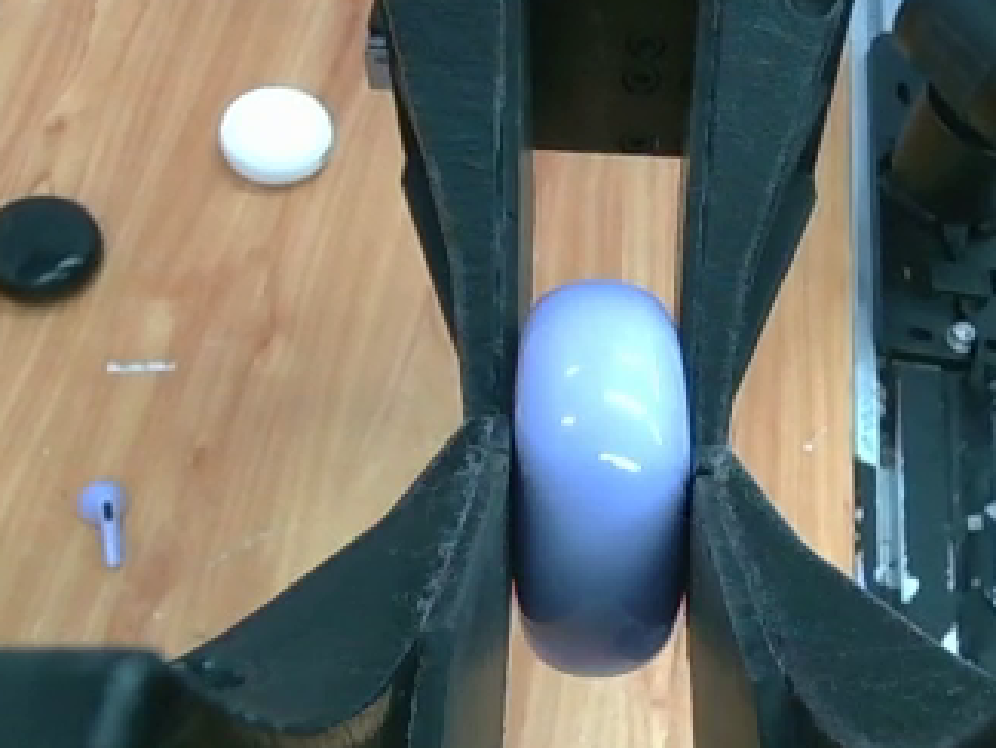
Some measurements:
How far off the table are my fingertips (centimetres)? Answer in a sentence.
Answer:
The tips are 30.2 centimetres up.
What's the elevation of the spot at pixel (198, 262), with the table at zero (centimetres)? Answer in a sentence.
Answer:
Its height is 0.0 centimetres.
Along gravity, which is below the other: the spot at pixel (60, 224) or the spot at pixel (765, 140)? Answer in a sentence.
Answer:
It's the spot at pixel (60, 224).
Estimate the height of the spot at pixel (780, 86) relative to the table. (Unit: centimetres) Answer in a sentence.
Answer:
Its height is 32.9 centimetres.
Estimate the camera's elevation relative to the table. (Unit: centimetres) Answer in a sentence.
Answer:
The camera is at 43.6 centimetres.
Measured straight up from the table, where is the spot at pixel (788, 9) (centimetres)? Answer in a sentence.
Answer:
Its height is 33.6 centimetres.
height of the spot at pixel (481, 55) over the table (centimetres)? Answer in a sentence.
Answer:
It's 32.6 centimetres up.
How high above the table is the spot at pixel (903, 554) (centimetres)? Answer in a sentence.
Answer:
It's 0.0 centimetres up.
